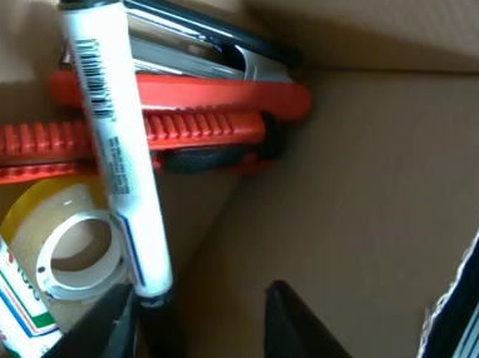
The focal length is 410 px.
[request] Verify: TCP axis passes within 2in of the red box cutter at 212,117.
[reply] yes
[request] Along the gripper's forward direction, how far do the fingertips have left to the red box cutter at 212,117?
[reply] around 7cm
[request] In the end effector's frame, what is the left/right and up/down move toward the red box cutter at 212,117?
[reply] right: 1cm, up: 2cm
